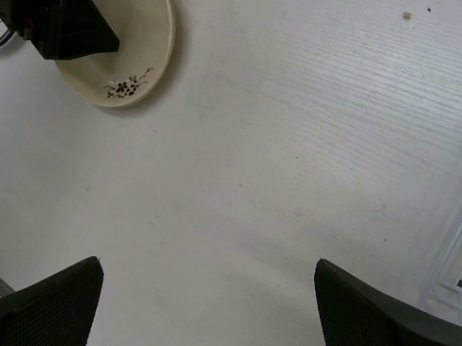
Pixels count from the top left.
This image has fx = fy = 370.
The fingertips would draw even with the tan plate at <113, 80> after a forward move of 30.4 centimetres.
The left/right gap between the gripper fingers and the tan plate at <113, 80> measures 11.9 centimetres left.
